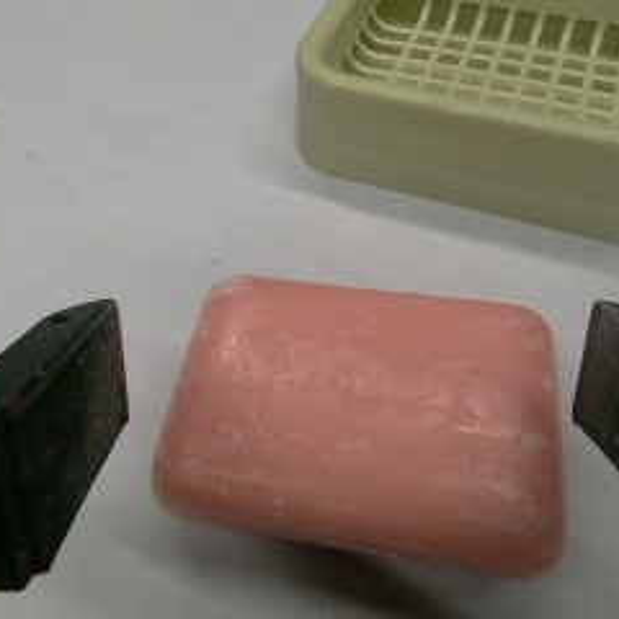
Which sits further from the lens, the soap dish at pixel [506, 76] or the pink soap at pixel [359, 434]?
the soap dish
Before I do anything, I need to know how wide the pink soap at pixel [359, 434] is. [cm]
7.1 cm
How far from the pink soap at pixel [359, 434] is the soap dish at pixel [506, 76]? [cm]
13.7 cm
